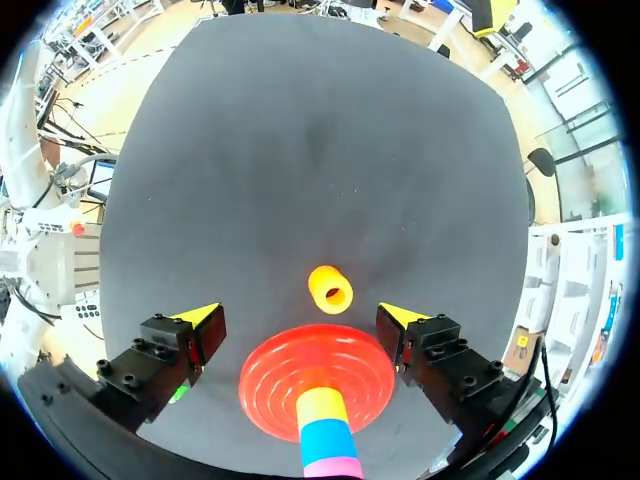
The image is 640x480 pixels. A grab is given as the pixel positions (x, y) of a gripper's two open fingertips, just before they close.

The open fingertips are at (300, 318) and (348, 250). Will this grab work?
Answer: Yes

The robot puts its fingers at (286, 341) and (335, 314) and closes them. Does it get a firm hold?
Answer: No

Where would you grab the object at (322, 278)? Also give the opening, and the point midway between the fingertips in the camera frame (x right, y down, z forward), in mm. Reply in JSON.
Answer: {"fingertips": [[303, 302], [352, 269]], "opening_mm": 50, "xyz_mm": [17, 44, 172]}

